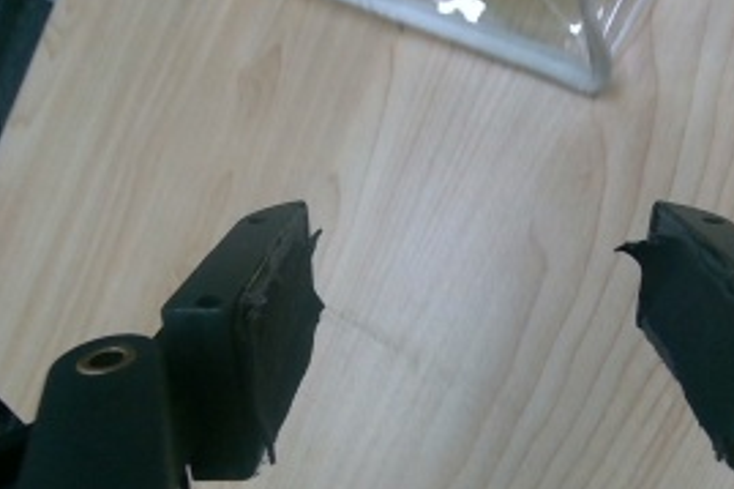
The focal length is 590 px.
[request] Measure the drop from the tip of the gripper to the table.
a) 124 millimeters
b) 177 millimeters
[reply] a
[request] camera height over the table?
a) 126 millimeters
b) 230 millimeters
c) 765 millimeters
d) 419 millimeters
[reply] b
